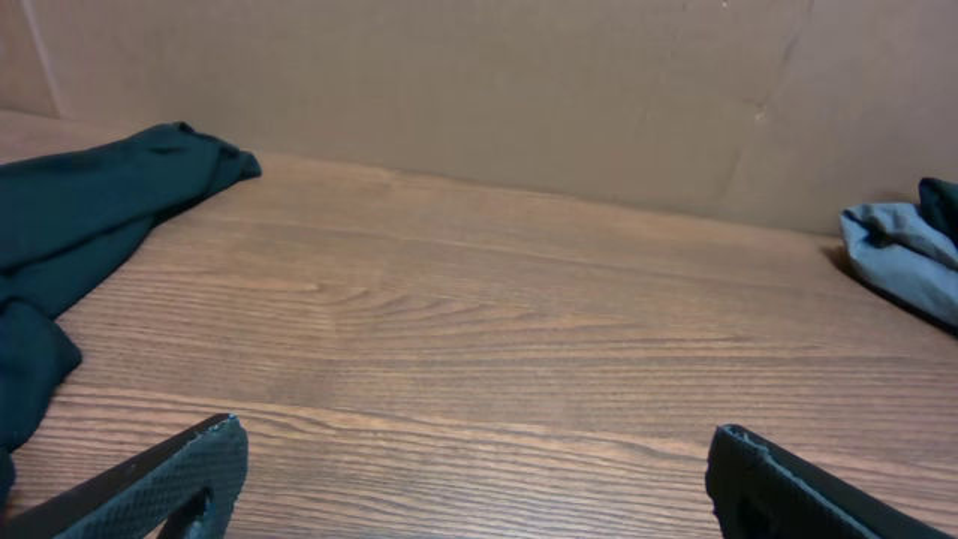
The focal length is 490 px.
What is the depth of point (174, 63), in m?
0.528
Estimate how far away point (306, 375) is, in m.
0.306
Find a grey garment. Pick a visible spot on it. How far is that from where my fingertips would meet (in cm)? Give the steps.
Where the fingertips would meet: pixel (475, 442), depth ≈ 9.5 cm
Grey garment: pixel (903, 253), depth ≈ 53.8 cm
Forward = object depth - fingertip depth = 53.8 - 9.5 = 44.3 cm
Right of the fingertips ≈ 47.4 cm
Down from the fingertips ≈ -5.2 cm
Total distance = √(forward² + right² + down²) = √(44.3² + 47.4² + (-5.2)²) = 65.1 cm
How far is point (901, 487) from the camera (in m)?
0.315
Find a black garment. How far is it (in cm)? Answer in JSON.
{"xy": [84, 199], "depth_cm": 37.9}
